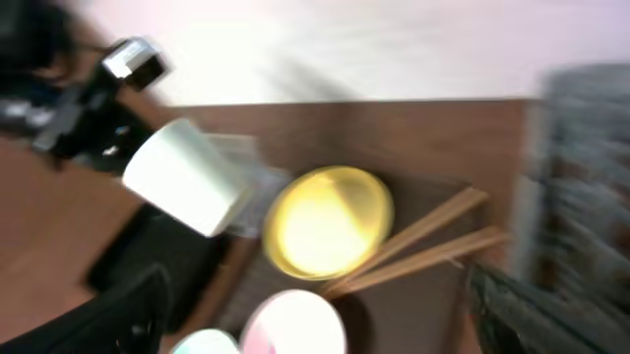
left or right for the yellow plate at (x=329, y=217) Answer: right
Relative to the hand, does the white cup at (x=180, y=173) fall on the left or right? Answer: left
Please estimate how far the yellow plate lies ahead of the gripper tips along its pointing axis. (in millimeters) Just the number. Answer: 336
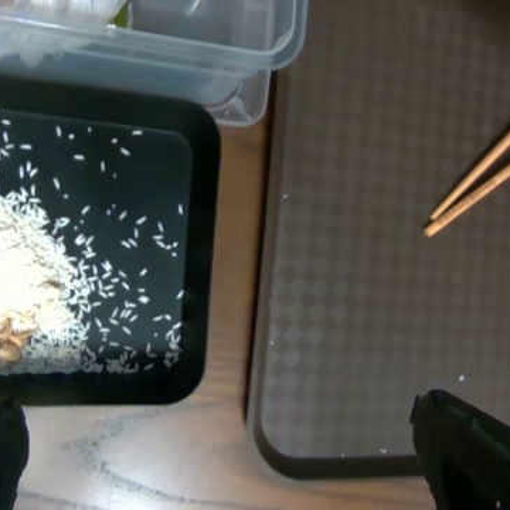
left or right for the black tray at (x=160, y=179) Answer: left
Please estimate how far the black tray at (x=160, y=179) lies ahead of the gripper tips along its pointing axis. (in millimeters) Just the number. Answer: 236
